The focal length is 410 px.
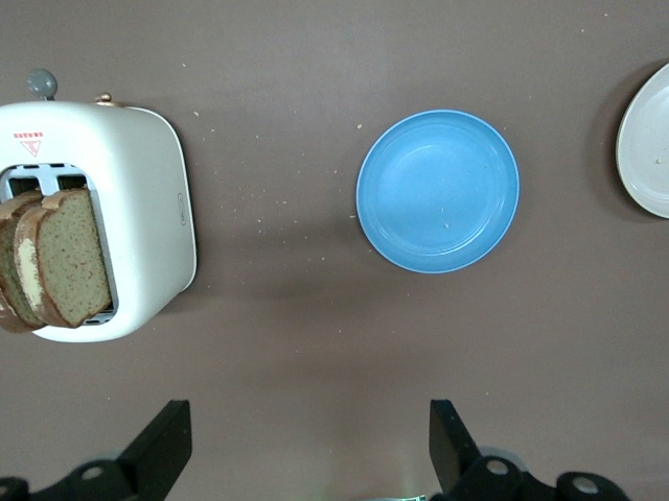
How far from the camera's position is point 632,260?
54.1 centimetres

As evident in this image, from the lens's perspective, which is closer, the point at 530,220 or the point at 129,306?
the point at 129,306

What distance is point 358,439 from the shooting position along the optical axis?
617mm

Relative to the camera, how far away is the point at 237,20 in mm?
455

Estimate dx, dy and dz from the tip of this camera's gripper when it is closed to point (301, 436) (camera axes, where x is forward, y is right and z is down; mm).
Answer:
(450, -45, 215)

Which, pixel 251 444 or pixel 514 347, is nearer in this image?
pixel 514 347

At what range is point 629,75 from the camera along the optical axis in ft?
1.564

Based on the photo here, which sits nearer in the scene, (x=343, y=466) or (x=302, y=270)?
(x=302, y=270)

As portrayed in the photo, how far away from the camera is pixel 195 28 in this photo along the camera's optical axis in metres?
0.457

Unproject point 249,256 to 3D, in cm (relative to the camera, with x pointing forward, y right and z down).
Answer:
(53.3, -11.6, 0.1)

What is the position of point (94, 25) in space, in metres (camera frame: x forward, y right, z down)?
(0.455, -0.275, -0.260)

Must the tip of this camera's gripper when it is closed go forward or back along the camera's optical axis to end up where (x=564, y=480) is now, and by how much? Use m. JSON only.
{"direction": "back", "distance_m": 0.067}

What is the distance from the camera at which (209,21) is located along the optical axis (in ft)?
1.493

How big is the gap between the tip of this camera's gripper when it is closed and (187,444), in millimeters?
48

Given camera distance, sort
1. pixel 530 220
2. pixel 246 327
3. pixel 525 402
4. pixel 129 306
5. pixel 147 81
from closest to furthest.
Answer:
pixel 129 306 < pixel 147 81 < pixel 530 220 < pixel 246 327 < pixel 525 402

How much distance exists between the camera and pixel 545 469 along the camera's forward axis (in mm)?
636

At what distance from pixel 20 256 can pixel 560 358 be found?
64.2cm

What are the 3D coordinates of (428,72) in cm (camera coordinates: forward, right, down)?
(47.4, 10.6, -21.5)

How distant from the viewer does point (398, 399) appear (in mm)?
598

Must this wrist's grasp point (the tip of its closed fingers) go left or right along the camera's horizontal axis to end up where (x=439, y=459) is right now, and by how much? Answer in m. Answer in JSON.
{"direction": "right", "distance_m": 0.044}

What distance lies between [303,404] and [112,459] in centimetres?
51.6

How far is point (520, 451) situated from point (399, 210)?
43.3 centimetres

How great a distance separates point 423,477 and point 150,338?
18.51 inches

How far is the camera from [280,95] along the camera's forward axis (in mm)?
478

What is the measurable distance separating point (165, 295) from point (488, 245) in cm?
38.9

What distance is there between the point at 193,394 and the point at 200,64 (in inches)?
17.58

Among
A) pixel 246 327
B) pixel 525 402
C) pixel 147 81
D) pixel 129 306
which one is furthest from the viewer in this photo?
pixel 525 402
